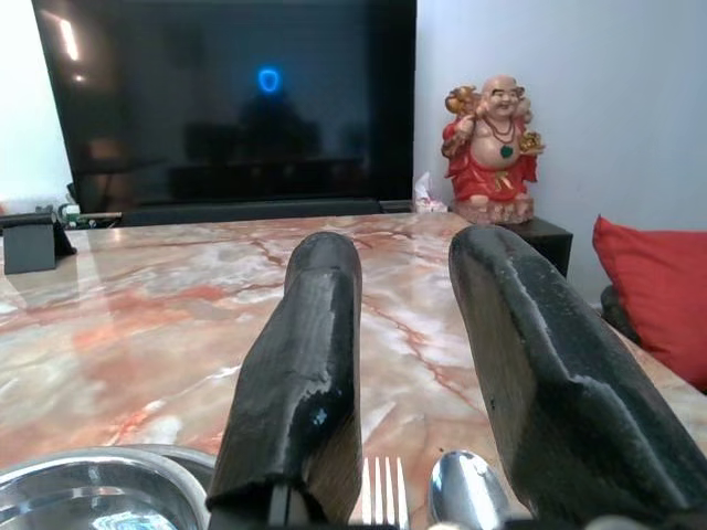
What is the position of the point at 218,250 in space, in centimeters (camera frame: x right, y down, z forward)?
(-21.1, -1.8, 70.2)

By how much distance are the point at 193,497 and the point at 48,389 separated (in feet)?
0.788

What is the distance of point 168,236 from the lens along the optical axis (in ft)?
2.621

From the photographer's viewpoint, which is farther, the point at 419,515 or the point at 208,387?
the point at 208,387

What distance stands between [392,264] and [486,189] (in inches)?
37.09

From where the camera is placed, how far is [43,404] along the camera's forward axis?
33.4 cm

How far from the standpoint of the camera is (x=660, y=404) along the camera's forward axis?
63mm

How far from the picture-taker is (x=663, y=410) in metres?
0.063

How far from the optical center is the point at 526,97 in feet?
5.131

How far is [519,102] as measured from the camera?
1.436 metres

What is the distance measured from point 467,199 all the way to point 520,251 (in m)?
1.442

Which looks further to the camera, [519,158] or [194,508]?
[519,158]

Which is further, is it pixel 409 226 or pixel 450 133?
pixel 450 133

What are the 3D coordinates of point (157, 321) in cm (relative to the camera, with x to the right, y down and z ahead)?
(-20.3, 6.3, 46.4)

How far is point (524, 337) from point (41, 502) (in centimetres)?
24.0

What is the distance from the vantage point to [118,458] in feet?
0.701

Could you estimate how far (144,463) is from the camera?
0.211m
